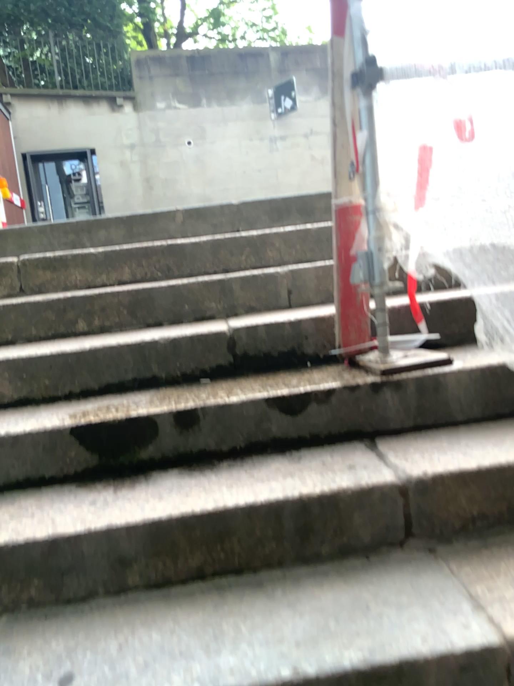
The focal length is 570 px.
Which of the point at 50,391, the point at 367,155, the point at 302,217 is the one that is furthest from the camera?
the point at 302,217

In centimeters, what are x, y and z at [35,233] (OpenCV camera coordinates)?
(-106, -49, 272)

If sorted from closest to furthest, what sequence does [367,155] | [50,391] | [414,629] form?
[414,629] < [367,155] < [50,391]

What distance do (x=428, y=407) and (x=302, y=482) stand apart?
1.74ft

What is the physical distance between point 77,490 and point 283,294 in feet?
3.60

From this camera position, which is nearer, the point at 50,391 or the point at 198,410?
the point at 198,410

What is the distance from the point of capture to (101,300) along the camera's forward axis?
2.16m

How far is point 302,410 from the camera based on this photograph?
1666mm

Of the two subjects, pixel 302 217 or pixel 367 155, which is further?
pixel 302 217

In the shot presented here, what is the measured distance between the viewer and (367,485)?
4.43ft

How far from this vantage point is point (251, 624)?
3.68ft

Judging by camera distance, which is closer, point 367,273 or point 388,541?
point 388,541

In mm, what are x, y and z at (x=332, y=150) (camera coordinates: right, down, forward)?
(246, -597, 1824)

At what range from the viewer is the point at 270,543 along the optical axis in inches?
53.3

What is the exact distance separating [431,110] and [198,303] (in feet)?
3.52

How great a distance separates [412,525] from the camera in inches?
54.5

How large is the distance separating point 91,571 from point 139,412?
0.47 meters

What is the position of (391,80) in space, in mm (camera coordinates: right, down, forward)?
(383, -722, 1604)

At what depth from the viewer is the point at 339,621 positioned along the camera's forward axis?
1.11m

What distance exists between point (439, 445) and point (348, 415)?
279mm

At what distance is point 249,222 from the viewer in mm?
2598

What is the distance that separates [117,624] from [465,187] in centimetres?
124

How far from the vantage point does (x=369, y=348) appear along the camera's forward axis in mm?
1858
